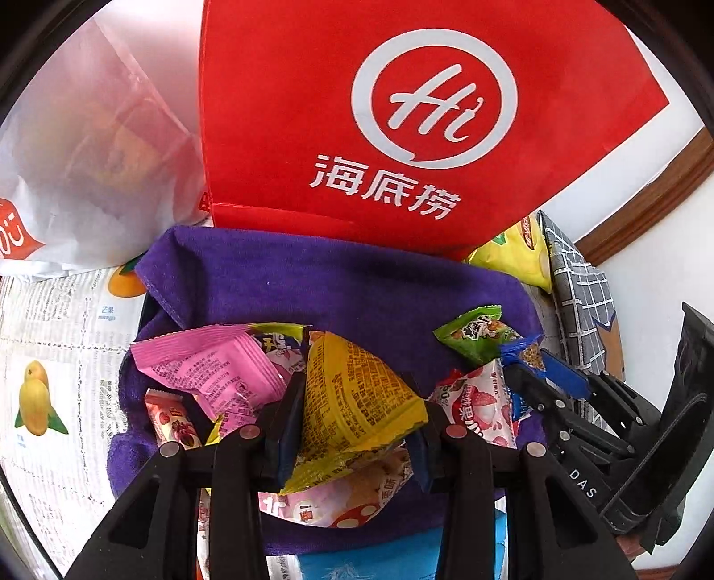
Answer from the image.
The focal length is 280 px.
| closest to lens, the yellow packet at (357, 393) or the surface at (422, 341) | yellow packet at (357, 393) |
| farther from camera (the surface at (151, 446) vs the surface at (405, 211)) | surface at (405, 211) |
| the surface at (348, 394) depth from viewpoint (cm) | 9 |
